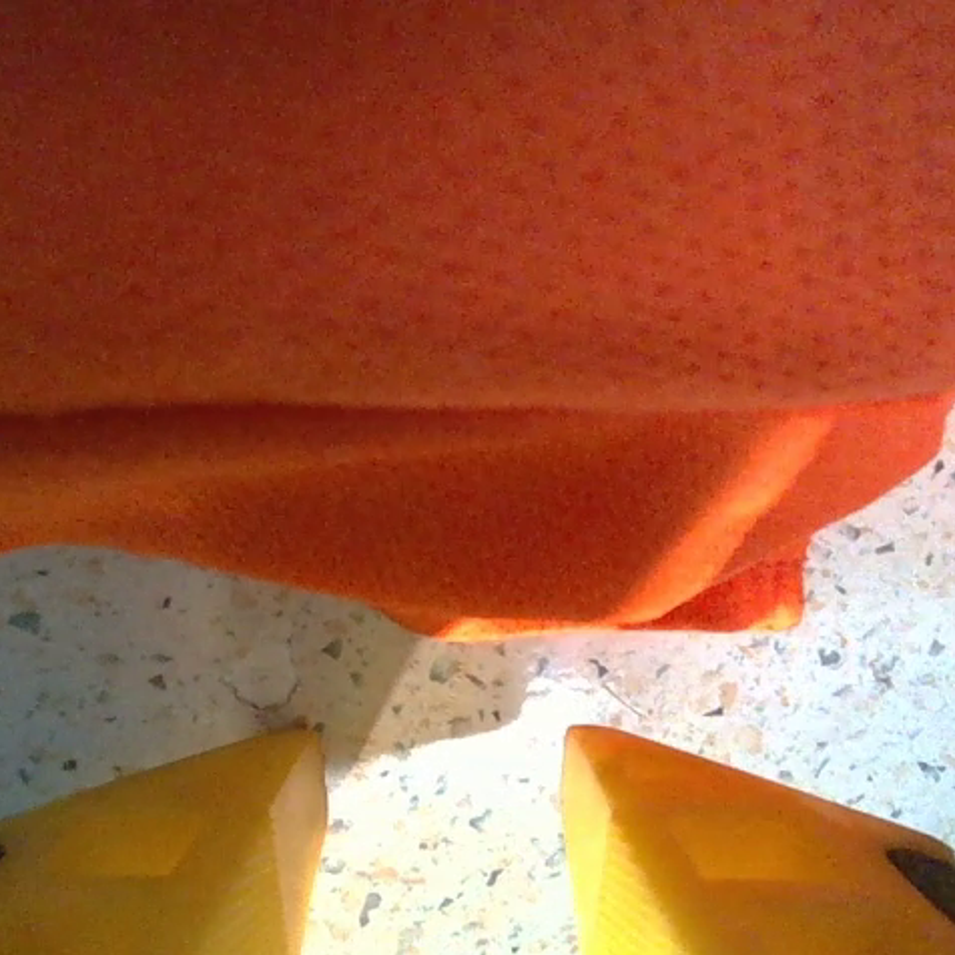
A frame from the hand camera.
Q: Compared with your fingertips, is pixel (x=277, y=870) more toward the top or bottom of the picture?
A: Pixel (x=277, y=870) is closer to the bottom edge than the fingertips.
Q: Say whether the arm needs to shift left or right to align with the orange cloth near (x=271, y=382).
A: Left for the orange cloth near (x=271, y=382).
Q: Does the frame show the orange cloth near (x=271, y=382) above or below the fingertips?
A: The orange cloth near (x=271, y=382) appears above the fingertips in the frame.
